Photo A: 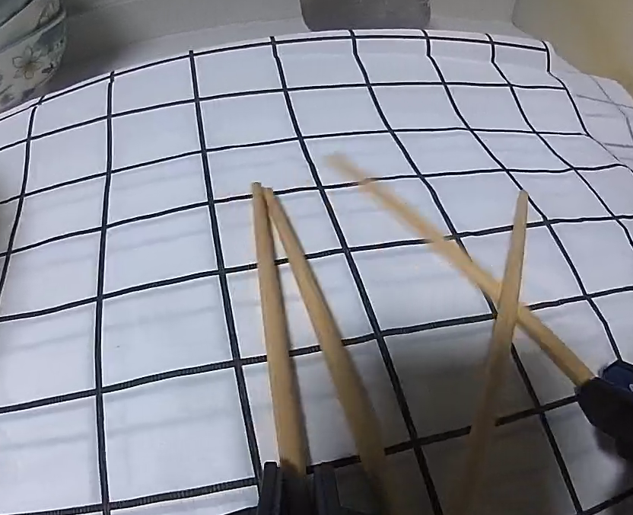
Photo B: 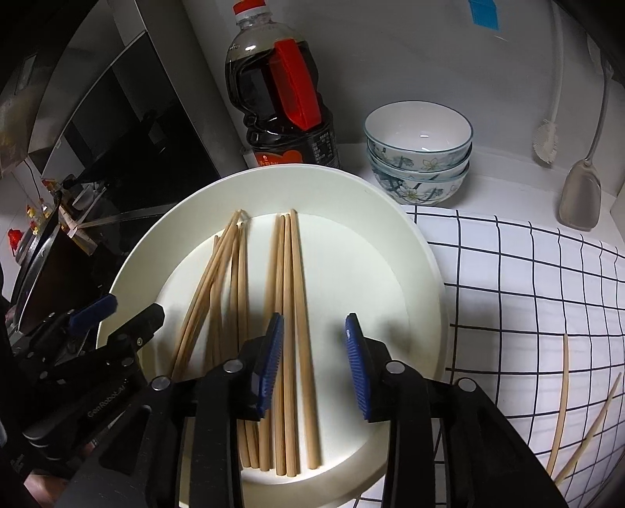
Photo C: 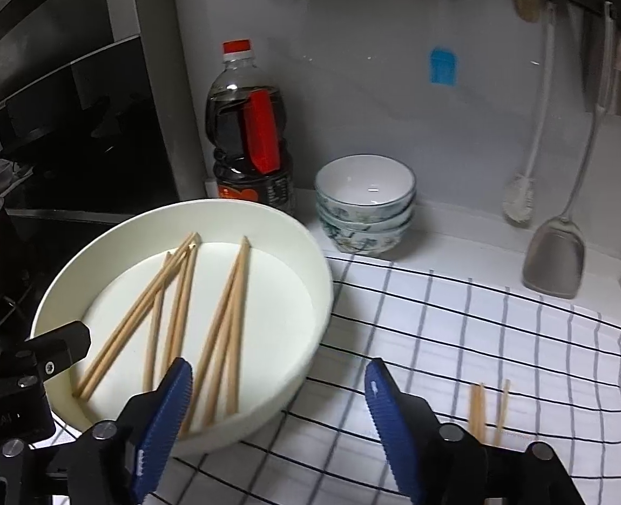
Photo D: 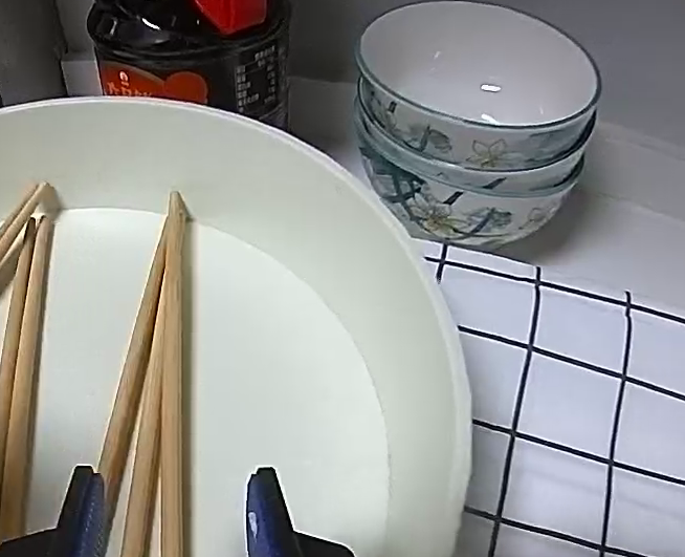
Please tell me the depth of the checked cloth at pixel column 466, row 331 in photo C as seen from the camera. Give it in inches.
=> 12.4 inches, roughly.
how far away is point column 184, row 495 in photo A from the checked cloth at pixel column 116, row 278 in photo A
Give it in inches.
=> Roughly 3.5 inches in a straight line.
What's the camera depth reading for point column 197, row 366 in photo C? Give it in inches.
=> It's about 10.4 inches away.
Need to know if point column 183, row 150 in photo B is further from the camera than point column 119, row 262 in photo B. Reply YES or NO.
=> NO
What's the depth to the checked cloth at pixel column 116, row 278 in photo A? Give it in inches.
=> Maybe 6.6 inches.
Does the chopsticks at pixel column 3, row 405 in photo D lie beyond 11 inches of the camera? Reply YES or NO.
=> NO
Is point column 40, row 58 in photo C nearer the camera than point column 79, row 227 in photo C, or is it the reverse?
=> Point column 40, row 58 in photo C is closest.
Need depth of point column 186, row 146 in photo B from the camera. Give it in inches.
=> Estimated at 10.6 inches.
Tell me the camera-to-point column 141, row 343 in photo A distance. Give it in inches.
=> Estimated at 5.8 inches.
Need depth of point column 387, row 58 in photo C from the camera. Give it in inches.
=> The camera is 13.6 inches from point column 387, row 58 in photo C.
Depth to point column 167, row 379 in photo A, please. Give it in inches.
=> It's about 5.5 inches away.
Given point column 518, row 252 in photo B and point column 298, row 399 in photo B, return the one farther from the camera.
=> My answer is point column 518, row 252 in photo B.
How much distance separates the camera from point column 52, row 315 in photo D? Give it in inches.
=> 9.7 inches.
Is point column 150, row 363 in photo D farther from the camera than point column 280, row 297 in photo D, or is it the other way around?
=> Point column 280, row 297 in photo D is the farther one.
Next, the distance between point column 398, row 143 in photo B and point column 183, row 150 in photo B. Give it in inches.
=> About 11.0 inches, straight-line.
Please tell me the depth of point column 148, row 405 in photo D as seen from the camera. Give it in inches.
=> Looks like 8.5 inches.
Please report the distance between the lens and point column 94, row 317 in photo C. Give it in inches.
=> Looks like 12.2 inches.
